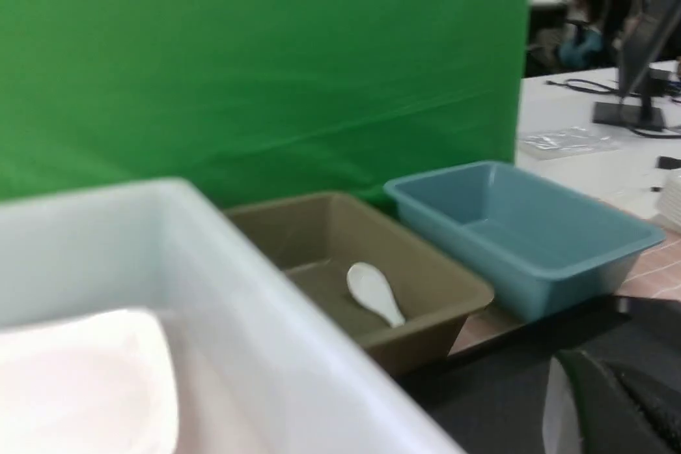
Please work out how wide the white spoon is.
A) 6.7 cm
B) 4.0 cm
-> B)
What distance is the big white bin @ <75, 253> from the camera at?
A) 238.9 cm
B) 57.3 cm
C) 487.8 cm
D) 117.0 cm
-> B)
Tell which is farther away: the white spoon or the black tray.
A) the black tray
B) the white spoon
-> B)
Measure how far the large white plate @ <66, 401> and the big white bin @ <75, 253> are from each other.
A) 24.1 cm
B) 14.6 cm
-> B)
